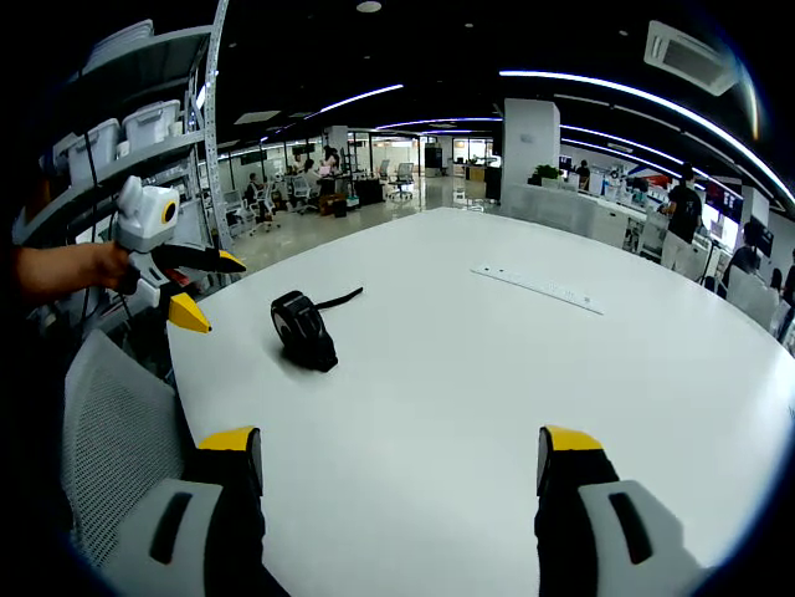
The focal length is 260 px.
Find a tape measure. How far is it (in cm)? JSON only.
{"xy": [304, 328], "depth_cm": 29.8}
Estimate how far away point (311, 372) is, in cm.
31.5
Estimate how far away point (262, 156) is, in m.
4.88
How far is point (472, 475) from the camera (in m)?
0.20
